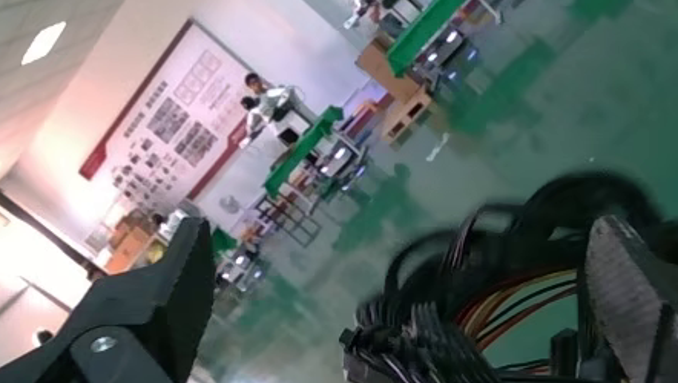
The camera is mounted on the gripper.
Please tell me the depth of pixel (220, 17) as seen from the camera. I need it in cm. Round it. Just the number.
614

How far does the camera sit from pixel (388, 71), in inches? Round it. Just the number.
193

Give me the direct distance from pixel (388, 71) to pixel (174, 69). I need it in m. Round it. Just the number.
2.42

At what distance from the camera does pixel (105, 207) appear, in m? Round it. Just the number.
6.91

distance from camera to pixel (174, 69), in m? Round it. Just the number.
6.36

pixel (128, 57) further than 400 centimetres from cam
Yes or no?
yes

